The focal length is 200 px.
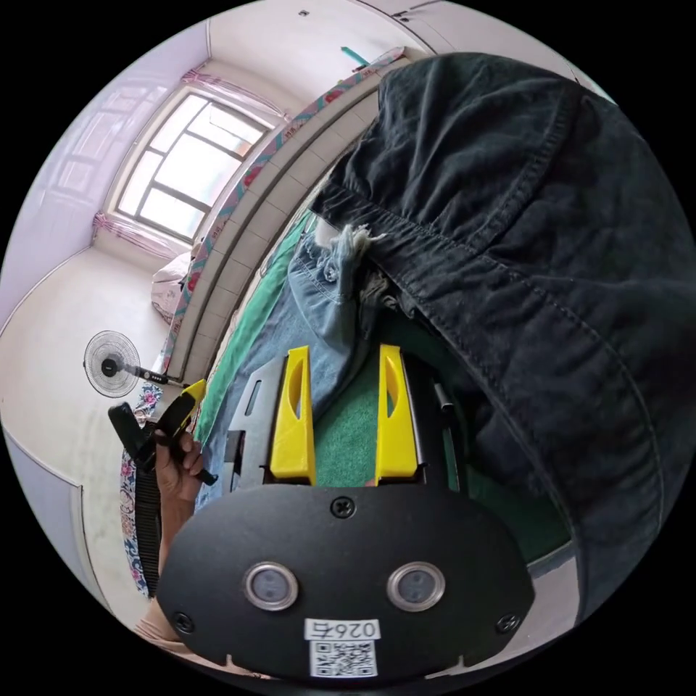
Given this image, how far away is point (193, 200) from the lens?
2.017m

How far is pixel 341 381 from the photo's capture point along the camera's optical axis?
0.729 feet

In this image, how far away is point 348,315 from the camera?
19.1 centimetres

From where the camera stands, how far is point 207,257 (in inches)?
42.26

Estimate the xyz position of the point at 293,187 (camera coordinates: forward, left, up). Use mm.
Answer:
(1025, 367, 1047)

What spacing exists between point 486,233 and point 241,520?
0.159 meters

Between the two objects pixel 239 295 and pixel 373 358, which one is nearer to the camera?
pixel 373 358

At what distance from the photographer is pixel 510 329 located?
68mm

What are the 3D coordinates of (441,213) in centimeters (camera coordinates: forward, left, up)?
(11.4, -6.3, 9.5)

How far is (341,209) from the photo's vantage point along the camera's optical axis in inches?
7.58

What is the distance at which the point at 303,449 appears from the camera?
0.066 m

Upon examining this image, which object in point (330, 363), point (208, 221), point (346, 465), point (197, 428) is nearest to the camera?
point (346, 465)

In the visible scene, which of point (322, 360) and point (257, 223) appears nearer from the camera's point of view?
point (322, 360)

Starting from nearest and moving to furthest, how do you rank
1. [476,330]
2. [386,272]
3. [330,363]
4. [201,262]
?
1. [476,330]
2. [386,272]
3. [330,363]
4. [201,262]

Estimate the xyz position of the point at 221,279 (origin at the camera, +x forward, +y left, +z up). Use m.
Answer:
(1.214, 0.909, 0.506)

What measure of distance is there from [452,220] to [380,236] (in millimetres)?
63

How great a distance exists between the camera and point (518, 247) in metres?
0.072

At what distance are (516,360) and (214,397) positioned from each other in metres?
0.857

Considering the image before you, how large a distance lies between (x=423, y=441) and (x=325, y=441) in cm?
17.3

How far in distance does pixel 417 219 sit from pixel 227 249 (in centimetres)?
142.6

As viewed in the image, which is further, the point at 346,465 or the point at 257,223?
the point at 257,223

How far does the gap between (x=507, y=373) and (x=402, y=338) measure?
0.118m

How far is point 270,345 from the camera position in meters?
0.374
